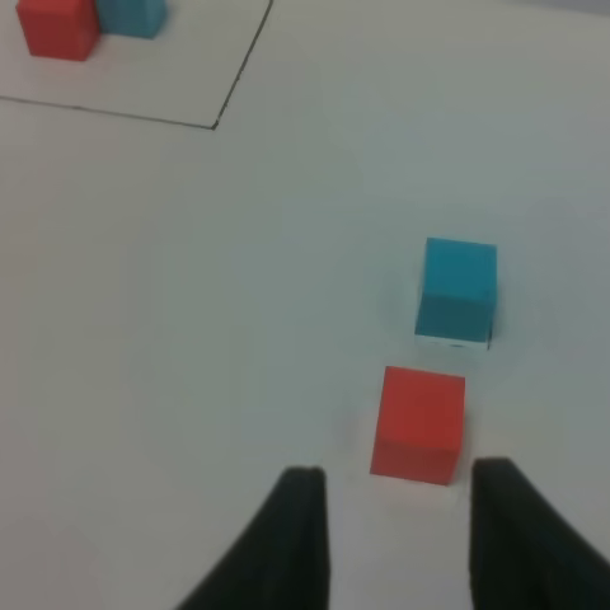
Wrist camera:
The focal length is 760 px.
If the gripper shifted slightly right, as seen from its camera, would its distance to the blue cube @ x=460, y=292 become smaller or larger? smaller
Which way, left or right, should a helper shove the blue cube @ x=460, y=292, as seen by the camera, so the gap between it and the gripper shrinks? left
Suppose the wrist-camera picture is spun 180 degrees. Of the blue cube @ x=460, y=292 or the red block @ x=418, y=437, which ends up closer to the image's bottom? the blue cube
